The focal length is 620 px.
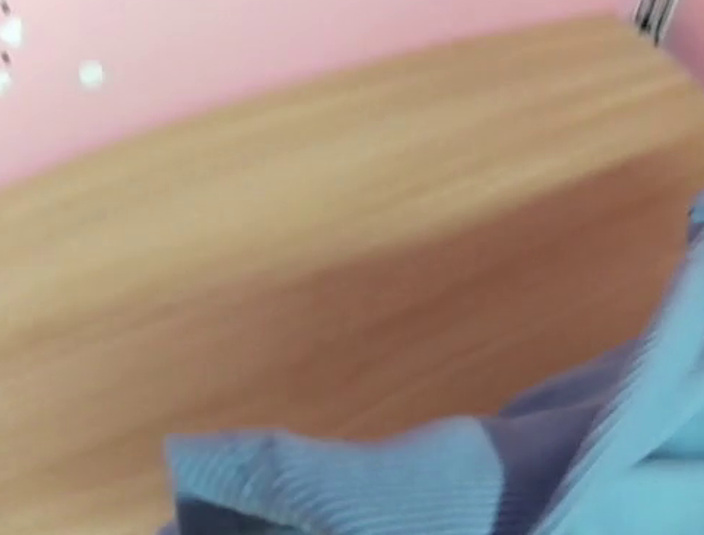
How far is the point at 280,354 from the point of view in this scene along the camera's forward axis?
16.15 inches

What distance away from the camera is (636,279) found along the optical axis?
0.448m

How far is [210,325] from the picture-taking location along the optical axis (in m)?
0.422

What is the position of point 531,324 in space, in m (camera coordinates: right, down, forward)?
(0.127, 0.041, 0.425)

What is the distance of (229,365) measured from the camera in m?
0.405

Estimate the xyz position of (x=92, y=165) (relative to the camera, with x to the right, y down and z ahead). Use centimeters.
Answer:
(-23.6, -8.7, 50.8)

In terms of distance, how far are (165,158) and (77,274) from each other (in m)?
0.133

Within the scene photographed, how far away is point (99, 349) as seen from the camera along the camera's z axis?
0.408 meters

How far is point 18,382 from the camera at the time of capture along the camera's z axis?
1.275 feet

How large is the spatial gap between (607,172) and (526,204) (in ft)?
0.311

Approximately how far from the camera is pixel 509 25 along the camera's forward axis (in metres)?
0.647

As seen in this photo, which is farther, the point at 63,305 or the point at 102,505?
the point at 63,305

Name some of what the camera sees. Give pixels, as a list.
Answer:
- blue cloth [602,465]

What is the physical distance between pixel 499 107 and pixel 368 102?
12.5 centimetres

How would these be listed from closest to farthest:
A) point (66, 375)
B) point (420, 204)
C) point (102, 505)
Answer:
point (102, 505) → point (66, 375) → point (420, 204)

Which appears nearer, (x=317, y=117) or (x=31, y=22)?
(x=31, y=22)

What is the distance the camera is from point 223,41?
0.516 metres

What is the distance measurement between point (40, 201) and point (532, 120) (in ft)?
1.512
